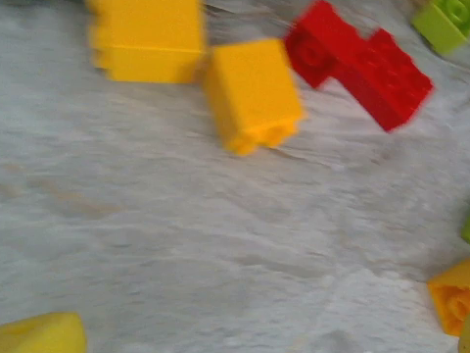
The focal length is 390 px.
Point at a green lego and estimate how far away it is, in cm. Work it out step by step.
Position in the image: (451, 17)
Endpoints: (431, 0), (469, 38)
Size in the image = √((469 - 431)² + (38 - 0)²) = 54 px
True size ≈ 3.2 cm
Depth = focal length · true size / size in the image = 390 · 3.2 / 54 = 23.1 cm
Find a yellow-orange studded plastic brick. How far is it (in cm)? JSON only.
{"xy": [147, 27], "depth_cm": 15.1}
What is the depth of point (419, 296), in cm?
21.1
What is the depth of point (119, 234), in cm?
16.5
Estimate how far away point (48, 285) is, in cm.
15.2
